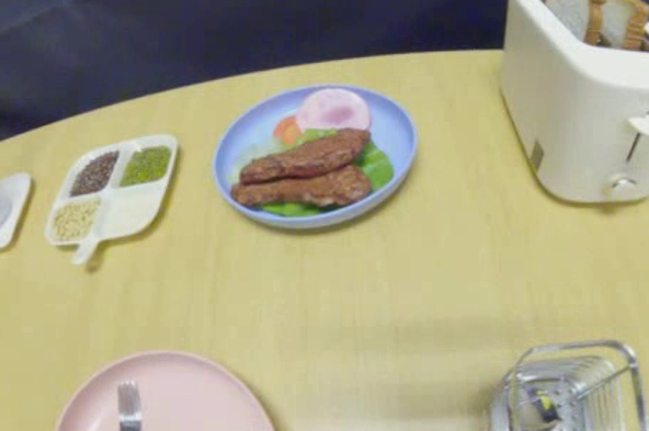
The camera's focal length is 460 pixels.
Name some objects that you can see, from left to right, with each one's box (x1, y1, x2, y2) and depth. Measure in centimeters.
- white divided tray: [44, 134, 177, 265]; 43.6 cm
- blue bowl: [213, 84, 417, 230]; 44.9 cm
- brown meat piece: [233, 166, 373, 208]; 39.1 cm
- brown meat piece: [240, 128, 370, 184]; 40.6 cm

